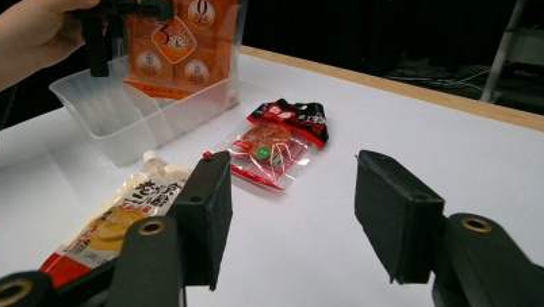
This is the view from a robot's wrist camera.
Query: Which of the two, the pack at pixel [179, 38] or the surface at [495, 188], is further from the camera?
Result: the pack at pixel [179, 38]
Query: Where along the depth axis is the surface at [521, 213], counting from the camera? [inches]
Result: Roughly 10.0 in.
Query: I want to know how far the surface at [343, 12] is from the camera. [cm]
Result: Close to 159.4 cm.
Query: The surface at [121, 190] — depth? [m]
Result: Somewhere near 0.329 m.
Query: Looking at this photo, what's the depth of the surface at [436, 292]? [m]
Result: 0.070 m from the camera.
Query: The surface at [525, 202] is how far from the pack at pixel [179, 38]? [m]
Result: About 0.431 m, straight-line.
